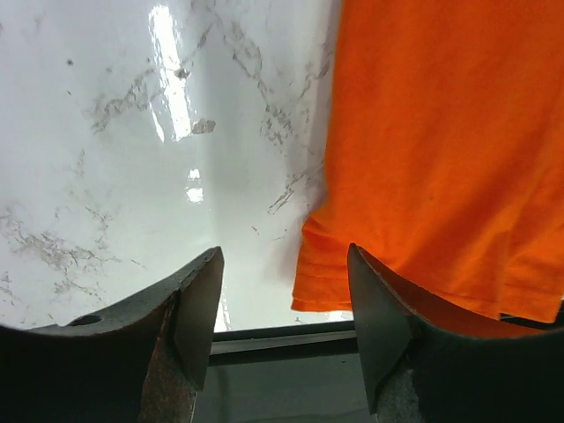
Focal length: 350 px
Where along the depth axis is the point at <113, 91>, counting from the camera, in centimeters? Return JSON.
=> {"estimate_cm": 14.9}
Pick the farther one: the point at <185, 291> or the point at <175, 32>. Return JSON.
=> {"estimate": "point at <175, 32>"}
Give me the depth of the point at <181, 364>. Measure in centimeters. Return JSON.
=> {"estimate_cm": 9.1}
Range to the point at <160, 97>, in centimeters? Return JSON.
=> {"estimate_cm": 15.2}
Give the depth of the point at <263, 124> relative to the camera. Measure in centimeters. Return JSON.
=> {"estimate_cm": 16.2}
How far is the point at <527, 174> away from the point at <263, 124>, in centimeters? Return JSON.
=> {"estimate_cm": 13.8}
